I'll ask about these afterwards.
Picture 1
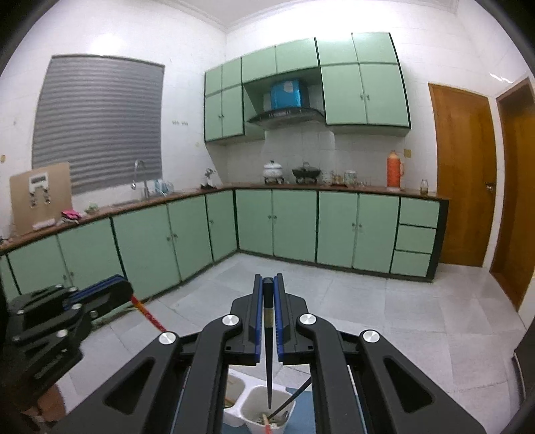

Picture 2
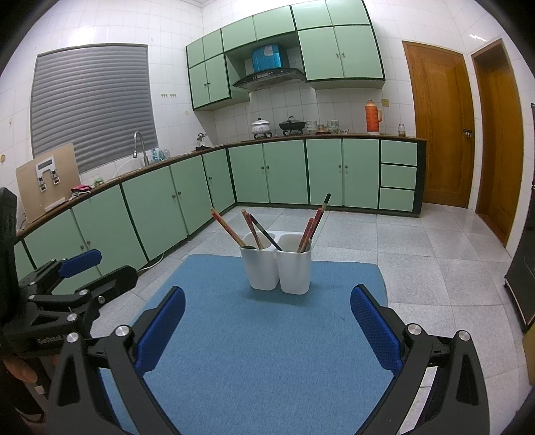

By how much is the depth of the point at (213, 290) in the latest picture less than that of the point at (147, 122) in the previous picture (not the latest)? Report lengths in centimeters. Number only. 119
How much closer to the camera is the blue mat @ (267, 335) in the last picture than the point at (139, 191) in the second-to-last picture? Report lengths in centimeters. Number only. 140
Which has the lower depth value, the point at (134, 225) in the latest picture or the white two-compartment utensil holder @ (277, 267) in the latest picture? white two-compartment utensil holder @ (277, 267) in the latest picture
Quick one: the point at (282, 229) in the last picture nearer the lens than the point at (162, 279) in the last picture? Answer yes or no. No.
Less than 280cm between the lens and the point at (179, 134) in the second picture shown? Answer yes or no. Yes.
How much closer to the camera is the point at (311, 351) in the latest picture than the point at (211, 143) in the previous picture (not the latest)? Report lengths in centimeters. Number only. 226
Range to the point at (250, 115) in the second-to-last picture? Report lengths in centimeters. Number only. 218
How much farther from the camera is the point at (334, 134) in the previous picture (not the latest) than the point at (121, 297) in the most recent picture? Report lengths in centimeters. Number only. 86
